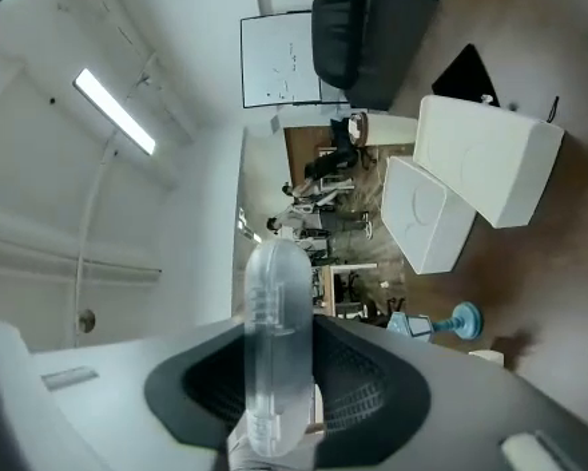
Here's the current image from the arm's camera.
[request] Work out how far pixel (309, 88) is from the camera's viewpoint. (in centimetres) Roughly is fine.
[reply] The camera is 186 centimetres from pixel (309, 88).
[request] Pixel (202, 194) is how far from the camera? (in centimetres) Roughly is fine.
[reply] Roughly 305 centimetres.
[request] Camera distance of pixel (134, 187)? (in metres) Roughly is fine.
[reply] It's roughly 2.33 metres from the lens.
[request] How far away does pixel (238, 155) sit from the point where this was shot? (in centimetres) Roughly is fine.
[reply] I'd say 317 centimetres.
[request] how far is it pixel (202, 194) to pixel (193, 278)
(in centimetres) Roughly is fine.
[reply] My estimate is 133 centimetres.
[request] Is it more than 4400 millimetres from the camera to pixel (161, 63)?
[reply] No.
